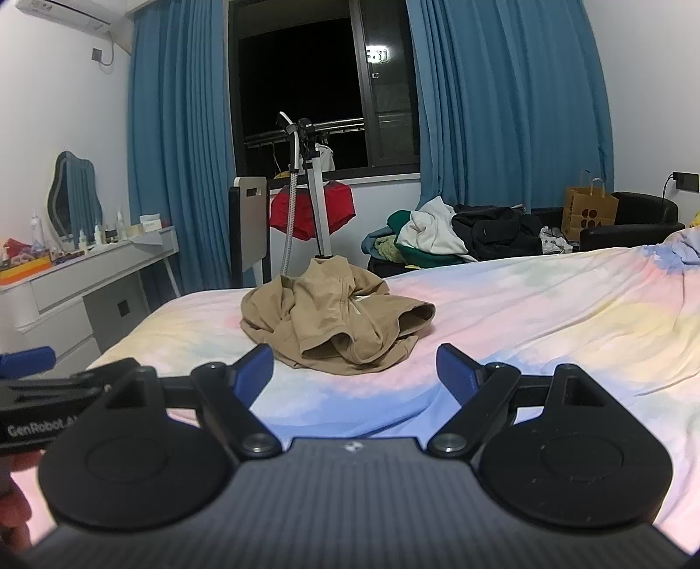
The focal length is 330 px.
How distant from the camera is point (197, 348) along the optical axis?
487 mm

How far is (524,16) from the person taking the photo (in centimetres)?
126.0

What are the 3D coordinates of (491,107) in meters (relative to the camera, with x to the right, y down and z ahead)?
(0.738, -0.892, 1.492)

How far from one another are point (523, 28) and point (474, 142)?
829mm

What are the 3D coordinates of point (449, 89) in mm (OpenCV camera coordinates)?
(501, -965, 1481)

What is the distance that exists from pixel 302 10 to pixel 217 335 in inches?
82.74

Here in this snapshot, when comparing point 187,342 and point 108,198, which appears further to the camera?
point 108,198

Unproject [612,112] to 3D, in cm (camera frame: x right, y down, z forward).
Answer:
(156.8, -97.1, 132.3)

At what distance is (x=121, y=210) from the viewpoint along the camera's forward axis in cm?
163.6

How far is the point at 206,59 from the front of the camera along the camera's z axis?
149.9 cm

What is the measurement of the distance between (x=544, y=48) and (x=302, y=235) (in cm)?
176.1

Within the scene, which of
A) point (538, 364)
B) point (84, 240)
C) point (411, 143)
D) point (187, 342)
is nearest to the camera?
point (538, 364)

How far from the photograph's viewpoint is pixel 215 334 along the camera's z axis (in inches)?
21.02

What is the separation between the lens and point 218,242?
5.938 feet

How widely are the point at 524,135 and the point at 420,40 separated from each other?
2.516 feet

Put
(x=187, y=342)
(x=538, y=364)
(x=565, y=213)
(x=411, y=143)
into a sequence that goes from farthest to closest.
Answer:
(x=411, y=143), (x=565, y=213), (x=187, y=342), (x=538, y=364)

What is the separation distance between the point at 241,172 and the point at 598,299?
2.015 m

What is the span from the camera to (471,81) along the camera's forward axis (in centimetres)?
145.4

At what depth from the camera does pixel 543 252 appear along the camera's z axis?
49.07 inches

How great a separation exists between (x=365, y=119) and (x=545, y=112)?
106.8 centimetres

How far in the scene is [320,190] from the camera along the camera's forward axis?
1230 mm

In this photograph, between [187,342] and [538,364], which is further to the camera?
[187,342]

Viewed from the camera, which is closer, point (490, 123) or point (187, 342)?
point (187, 342)
